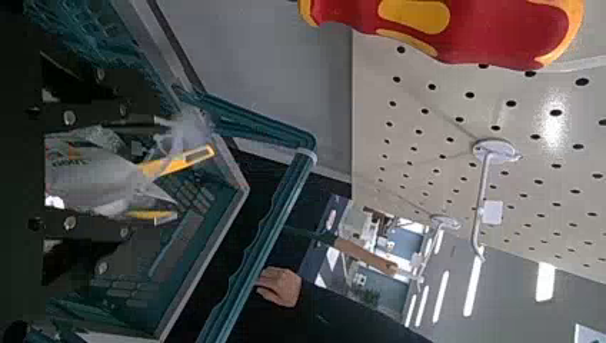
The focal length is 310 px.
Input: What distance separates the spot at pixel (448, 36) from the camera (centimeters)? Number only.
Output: 11
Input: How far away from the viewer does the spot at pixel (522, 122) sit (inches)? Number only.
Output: 9
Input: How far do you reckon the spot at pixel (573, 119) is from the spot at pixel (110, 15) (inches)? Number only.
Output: 13
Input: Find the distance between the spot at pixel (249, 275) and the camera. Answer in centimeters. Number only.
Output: 19
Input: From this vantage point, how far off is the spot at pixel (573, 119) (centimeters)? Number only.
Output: 22
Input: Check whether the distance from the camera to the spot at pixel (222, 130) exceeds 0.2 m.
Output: yes
